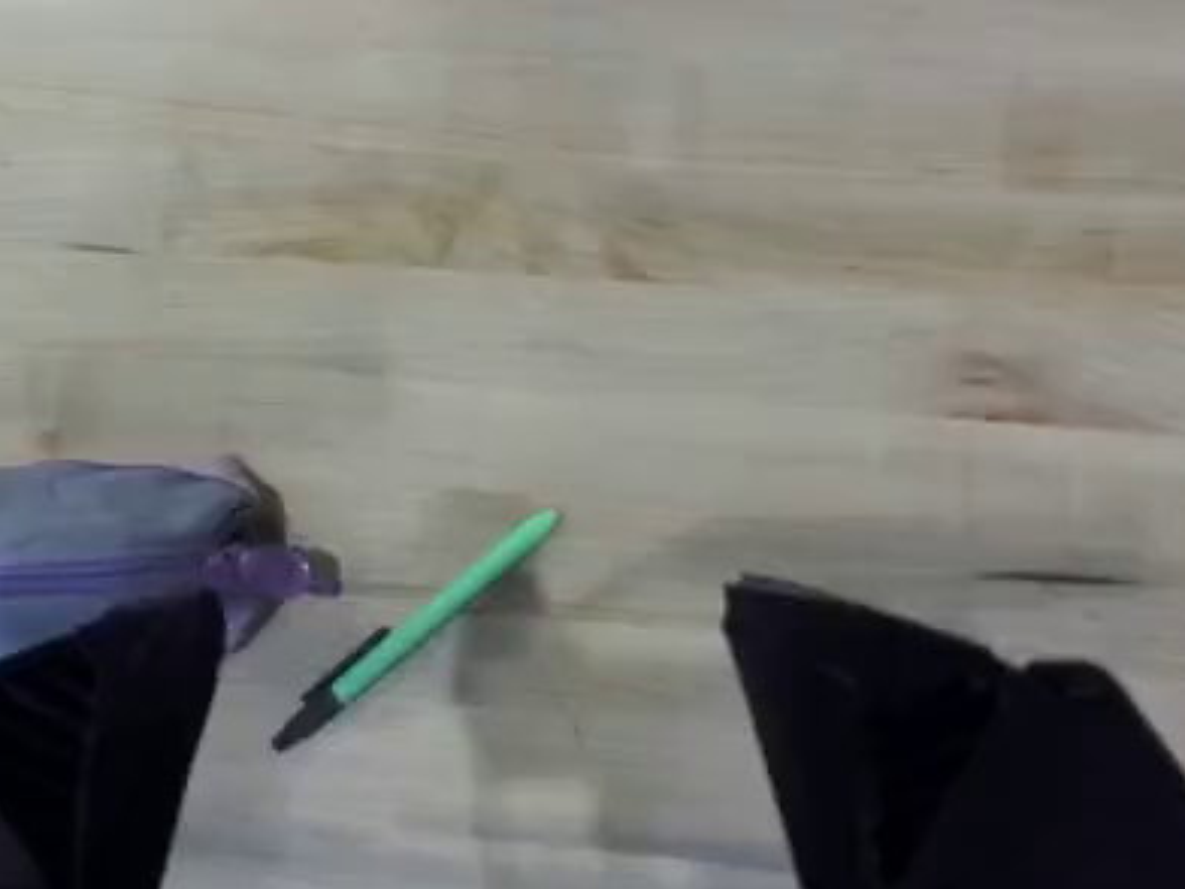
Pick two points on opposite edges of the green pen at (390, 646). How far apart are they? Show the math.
True size ≈ 14.5 cm
Edge pixels: (273, 743), (553, 512)
Size in the image = √((553 − 273)² + (743 − 512)²) = 363 px
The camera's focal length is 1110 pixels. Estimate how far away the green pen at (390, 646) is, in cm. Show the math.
Depth = focal length × true size / size in the image = 1110 × 14.5 / 363 = 44.3 cm
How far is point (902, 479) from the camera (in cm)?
42.4
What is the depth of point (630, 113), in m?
0.45
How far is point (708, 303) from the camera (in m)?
0.44
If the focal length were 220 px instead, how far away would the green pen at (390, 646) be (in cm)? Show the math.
Depth = focal length × true size / size in the image = 220 × 14.5 / 363 = 8.8 cm
